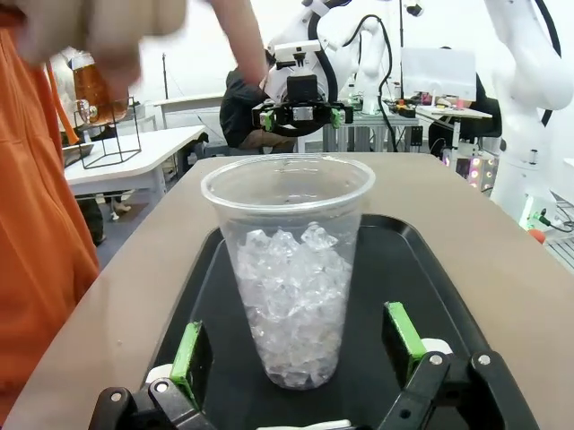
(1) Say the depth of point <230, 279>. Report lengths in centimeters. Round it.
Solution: 34 centimeters
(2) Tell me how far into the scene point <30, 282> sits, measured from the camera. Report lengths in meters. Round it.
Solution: 0.26 meters
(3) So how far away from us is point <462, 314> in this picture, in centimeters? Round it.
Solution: 27 centimeters
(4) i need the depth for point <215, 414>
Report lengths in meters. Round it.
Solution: 0.20 meters
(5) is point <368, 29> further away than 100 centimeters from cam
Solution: yes
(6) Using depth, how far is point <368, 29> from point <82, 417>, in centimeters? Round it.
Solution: 252 centimeters
